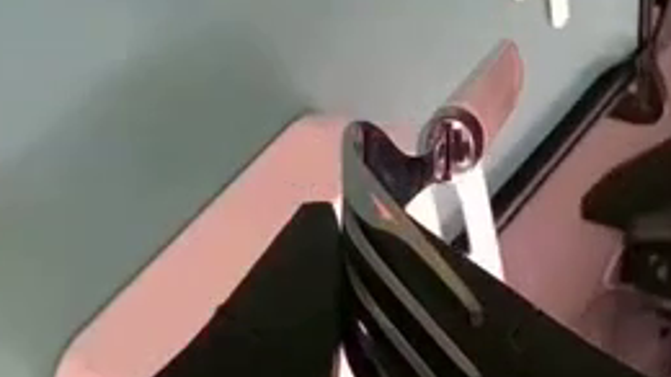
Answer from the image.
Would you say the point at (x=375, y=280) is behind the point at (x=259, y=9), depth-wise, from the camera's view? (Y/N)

N

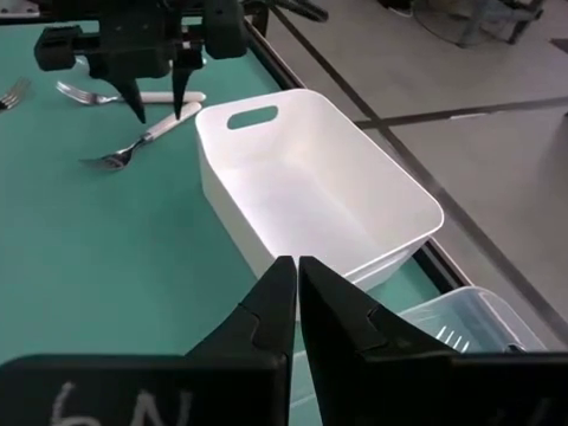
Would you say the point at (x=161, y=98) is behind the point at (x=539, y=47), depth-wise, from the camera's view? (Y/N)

N

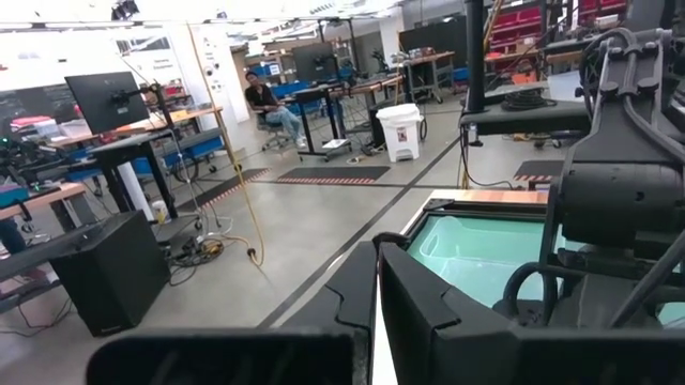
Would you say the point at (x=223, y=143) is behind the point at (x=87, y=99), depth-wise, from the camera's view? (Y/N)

Y

